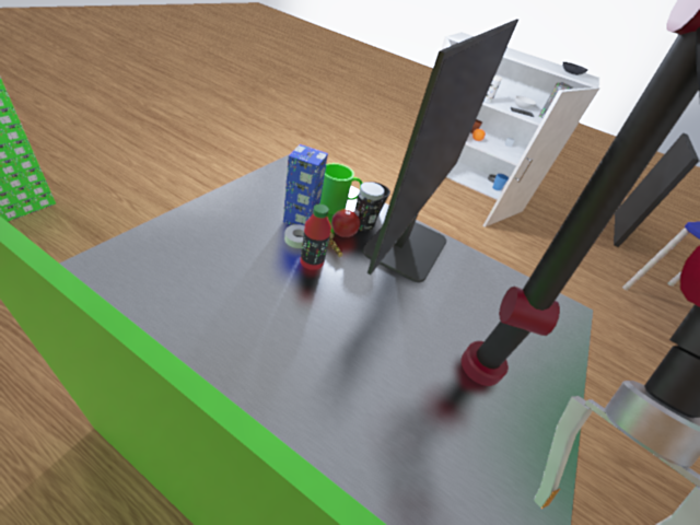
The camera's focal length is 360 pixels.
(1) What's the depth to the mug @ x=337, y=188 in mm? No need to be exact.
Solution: 926 mm
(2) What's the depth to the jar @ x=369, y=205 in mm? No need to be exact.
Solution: 891 mm
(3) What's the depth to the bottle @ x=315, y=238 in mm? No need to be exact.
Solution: 752 mm
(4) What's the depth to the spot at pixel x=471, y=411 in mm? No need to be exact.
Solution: 638 mm
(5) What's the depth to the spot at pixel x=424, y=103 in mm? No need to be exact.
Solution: 441 mm
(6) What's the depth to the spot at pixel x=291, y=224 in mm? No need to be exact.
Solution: 913 mm
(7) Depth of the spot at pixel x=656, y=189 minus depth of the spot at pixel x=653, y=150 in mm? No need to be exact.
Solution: 1741 mm
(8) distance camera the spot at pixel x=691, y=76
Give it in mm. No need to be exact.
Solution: 391 mm
